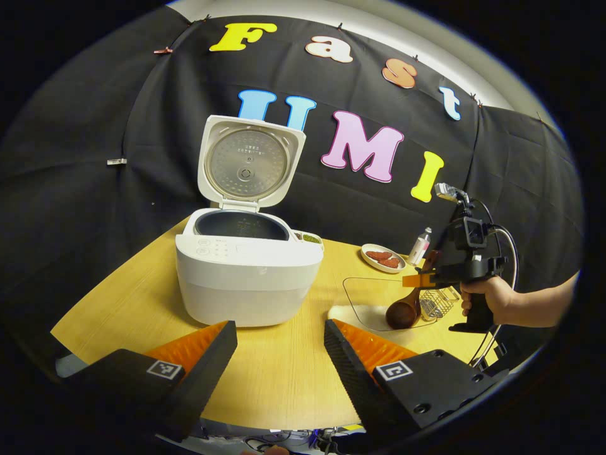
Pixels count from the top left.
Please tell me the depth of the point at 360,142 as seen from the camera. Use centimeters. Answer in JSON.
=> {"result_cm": 79.5}
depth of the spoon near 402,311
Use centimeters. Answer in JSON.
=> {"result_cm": 38.2}
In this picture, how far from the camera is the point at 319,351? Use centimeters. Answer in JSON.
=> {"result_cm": 31.0}
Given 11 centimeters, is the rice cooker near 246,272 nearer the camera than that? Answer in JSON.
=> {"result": false}
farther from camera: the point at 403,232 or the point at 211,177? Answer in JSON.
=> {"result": "point at 403,232"}
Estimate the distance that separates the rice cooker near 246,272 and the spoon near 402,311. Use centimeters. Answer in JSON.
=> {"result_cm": 36.2}
